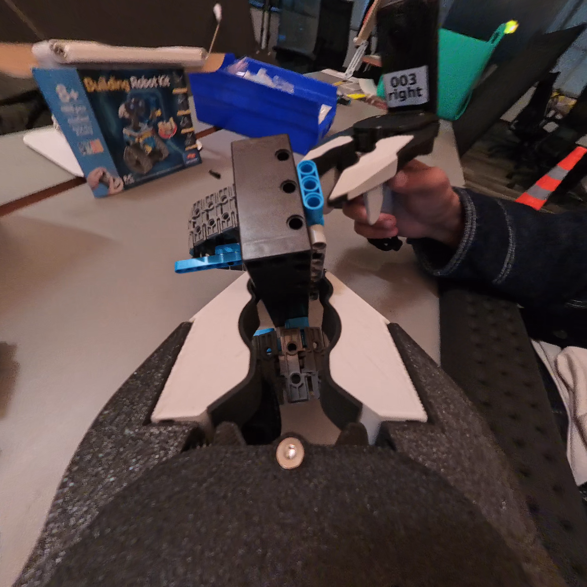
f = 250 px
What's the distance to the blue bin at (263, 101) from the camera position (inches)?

approximately 19.3 in

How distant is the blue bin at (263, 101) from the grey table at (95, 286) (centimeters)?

approximately 47.0 cm

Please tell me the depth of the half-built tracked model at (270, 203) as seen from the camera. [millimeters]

approximately 89 mm

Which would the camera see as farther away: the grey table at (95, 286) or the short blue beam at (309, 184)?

the grey table

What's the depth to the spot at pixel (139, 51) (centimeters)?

approximately 29.3 cm

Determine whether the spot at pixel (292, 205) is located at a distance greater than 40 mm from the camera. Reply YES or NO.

YES

